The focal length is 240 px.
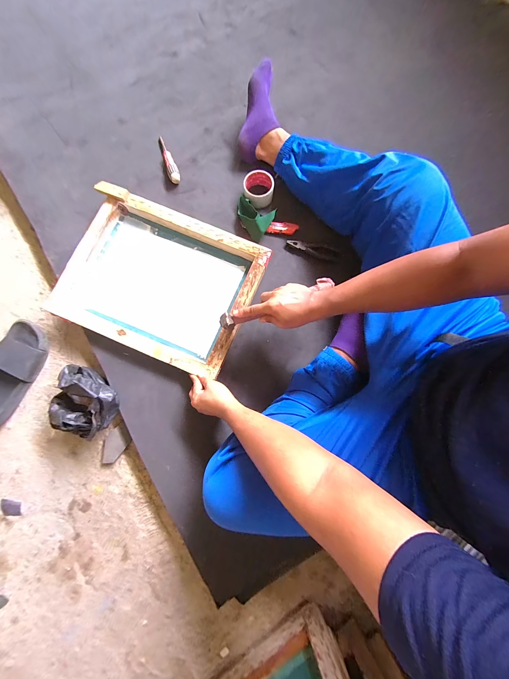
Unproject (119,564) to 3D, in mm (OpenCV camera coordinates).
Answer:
(-318, 533, 566)

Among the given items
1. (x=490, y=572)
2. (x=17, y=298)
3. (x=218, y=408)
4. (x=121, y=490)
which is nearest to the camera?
(x=490, y=572)

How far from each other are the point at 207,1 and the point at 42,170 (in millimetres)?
774

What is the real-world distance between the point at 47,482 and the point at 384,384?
0.835m

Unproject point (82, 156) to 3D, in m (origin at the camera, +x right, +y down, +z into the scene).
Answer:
(-0.528, -0.563, 0.734)

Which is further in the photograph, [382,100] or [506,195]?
[506,195]

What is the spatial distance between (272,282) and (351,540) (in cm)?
55.7

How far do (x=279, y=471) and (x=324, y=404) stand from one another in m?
0.211

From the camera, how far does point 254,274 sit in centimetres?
61.7

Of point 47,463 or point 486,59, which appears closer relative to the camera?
point 47,463

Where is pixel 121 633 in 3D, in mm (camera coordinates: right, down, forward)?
(-304, 670, 545)

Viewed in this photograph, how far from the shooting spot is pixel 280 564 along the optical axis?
1.842ft

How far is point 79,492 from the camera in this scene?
59.7 cm

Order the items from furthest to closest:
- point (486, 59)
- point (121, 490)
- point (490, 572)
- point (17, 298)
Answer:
point (486, 59) > point (17, 298) > point (121, 490) > point (490, 572)

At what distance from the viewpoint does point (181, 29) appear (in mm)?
788

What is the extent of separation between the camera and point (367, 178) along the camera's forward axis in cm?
52.1

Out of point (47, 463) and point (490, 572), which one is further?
point (47, 463)

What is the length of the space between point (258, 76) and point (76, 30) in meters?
0.791

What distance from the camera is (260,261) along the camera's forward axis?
24.56 inches

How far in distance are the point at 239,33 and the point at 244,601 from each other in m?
1.609

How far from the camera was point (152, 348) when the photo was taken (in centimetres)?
60.1

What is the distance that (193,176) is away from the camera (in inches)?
27.74

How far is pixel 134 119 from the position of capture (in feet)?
2.482
